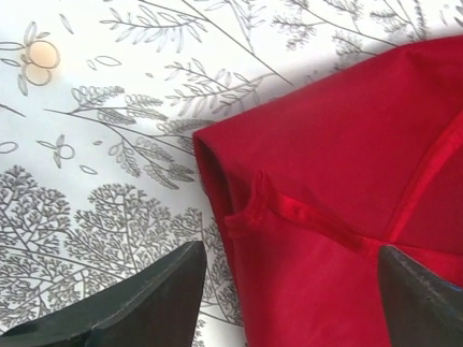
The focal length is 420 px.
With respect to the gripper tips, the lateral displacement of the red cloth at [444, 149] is 0.095 metres to the right.
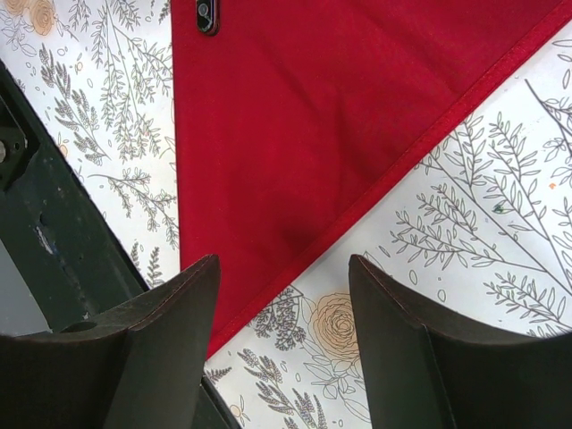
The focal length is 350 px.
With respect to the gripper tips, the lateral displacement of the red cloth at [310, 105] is 0.014 metres to the right.
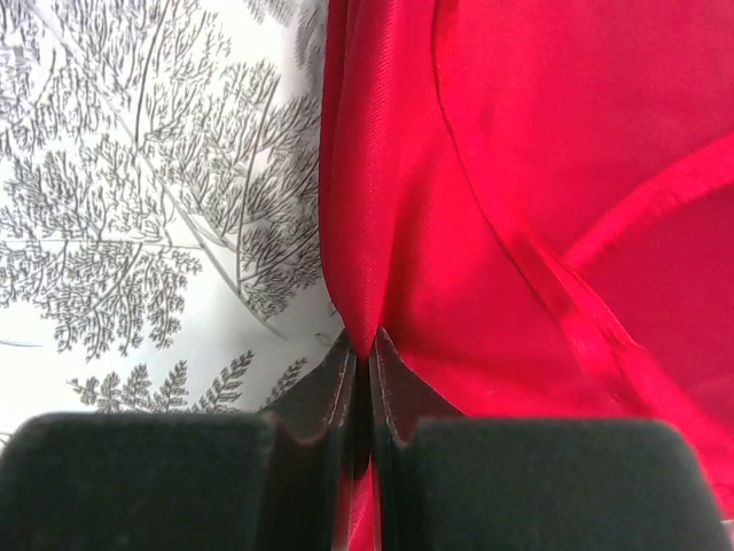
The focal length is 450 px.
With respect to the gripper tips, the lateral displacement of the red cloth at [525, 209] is 0.057 metres to the right.
